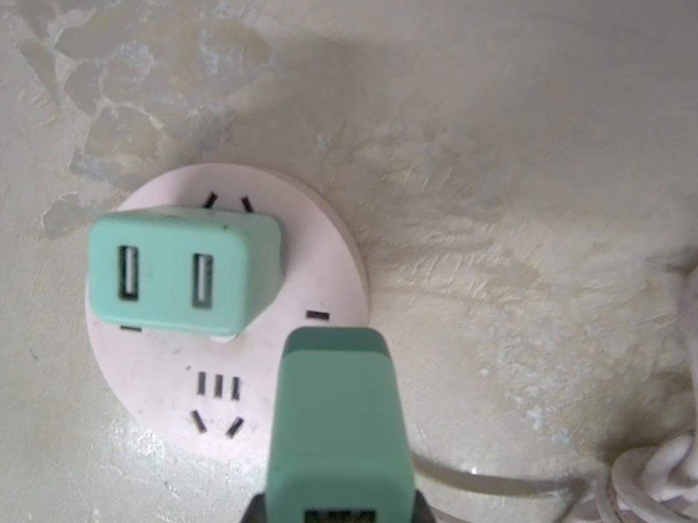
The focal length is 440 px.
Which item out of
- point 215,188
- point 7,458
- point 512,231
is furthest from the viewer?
point 7,458

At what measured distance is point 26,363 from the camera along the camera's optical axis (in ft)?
0.623

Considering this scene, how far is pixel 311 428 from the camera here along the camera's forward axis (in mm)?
83

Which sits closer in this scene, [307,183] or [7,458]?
[307,183]

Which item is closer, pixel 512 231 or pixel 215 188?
pixel 215 188

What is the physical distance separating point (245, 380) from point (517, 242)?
11.3cm

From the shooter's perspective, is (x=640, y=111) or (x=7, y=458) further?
(x=7, y=458)

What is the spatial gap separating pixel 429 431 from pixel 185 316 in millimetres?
122

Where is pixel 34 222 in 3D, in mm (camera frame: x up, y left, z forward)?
(15, 132, 180)

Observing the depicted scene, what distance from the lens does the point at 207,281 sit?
0.104 m

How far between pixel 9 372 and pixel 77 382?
3.2cm

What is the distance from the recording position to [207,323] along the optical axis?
0.339 feet

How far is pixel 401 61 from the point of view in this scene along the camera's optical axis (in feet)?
0.536

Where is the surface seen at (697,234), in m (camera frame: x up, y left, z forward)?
(0.009, -0.129, 0.168)

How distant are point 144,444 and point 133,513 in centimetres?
3.5

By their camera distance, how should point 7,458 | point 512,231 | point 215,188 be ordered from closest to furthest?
point 215,188 → point 512,231 → point 7,458

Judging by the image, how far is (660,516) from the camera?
0.145 metres

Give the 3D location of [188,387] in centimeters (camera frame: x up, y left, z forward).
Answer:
(-4.3, 5.9, 15.6)

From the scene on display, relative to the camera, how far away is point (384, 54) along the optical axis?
0.163 metres

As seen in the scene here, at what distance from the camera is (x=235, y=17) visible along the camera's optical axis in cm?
16.4

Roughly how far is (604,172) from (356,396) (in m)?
0.132

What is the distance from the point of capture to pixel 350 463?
76 millimetres
